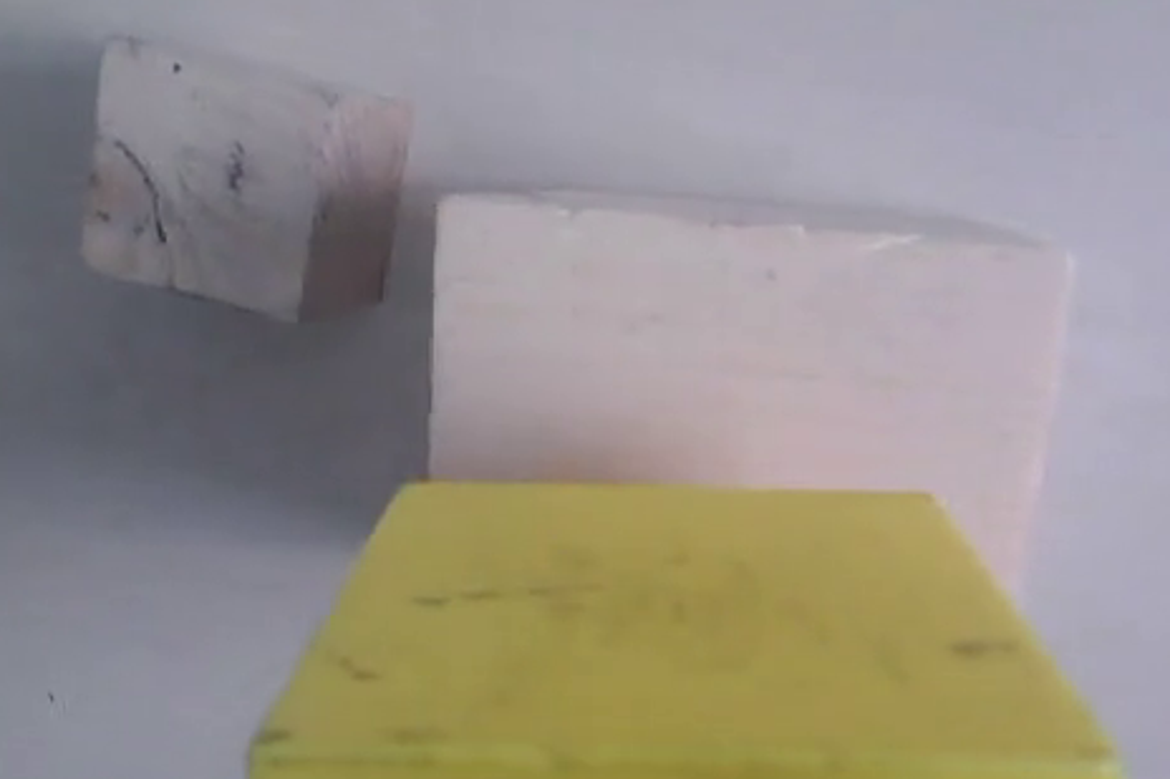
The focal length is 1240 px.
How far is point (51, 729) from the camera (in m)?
0.289
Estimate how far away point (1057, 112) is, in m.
0.223
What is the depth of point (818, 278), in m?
0.159
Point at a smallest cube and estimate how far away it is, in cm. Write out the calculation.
Location: (245, 180)
Edges: (93, 155), (394, 218)
Size in pixels = sqrt((394 - 93)^2 + (218 - 155)^2) = 308 px
Actual size ≈ 5.3 cm
Distance from the camera = focal length * actual size / size in pixels = 1240 * 5.3 / 308 = 21.3 cm
